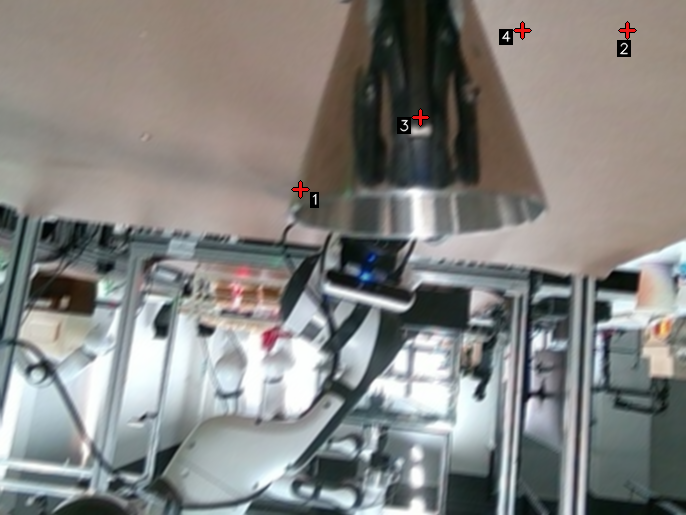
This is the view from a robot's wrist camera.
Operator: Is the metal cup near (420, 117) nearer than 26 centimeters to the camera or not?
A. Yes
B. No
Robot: A. Yes
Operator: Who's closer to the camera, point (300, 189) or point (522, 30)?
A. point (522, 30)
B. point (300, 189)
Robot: B. point (300, 189)
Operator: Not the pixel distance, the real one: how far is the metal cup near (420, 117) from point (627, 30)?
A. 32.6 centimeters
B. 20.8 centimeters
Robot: A. 32.6 centimeters
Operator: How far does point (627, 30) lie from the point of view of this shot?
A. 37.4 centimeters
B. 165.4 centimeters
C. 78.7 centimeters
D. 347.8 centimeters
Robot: A. 37.4 centimeters
